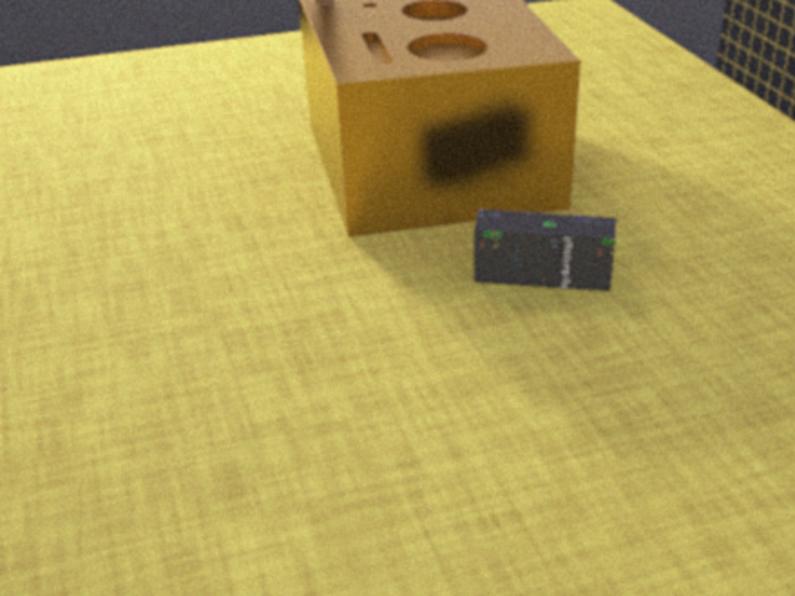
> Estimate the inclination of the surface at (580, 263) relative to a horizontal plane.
~90 degrees
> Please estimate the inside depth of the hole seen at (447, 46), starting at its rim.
~0.5 cm
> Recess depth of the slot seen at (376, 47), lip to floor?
~0.4 cm
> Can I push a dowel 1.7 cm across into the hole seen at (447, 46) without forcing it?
Yep
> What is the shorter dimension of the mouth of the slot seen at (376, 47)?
~0.8 cm
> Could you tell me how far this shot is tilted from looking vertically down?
~57 degrees
